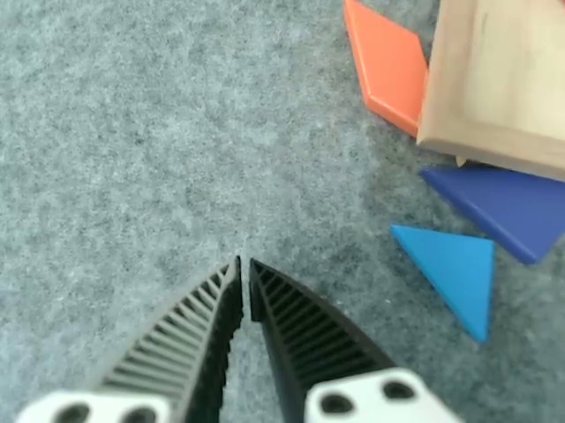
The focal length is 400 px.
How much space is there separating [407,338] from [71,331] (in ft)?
0.41

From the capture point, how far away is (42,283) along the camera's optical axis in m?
0.16

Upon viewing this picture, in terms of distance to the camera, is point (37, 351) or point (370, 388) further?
point (37, 351)

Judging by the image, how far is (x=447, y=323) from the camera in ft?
0.44

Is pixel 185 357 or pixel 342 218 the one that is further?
pixel 342 218

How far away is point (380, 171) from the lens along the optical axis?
14.9cm

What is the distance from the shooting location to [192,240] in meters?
0.15

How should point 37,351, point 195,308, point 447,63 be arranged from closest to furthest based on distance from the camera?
point 195,308 → point 447,63 → point 37,351

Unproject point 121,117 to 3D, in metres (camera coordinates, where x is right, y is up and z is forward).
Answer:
(-0.069, 0.042, 0.173)

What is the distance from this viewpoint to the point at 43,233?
166 mm

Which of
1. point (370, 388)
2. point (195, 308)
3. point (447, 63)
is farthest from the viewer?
point (447, 63)

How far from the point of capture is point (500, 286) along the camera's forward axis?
0.13 m

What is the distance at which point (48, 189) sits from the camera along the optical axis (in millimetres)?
170

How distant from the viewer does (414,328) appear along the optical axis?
135 mm

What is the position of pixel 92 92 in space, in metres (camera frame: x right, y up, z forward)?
(-0.084, 0.054, 0.179)

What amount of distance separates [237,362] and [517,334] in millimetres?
94

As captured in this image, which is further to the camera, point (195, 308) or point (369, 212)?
point (369, 212)

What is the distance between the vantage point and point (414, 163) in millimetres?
148

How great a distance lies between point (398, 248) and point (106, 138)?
0.13 meters

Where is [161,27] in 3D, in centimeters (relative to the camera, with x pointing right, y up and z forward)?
(-5.4, 8.4, 18.1)

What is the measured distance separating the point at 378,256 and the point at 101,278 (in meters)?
0.11

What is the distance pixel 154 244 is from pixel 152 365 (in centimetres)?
7.8

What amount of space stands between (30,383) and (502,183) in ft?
0.61
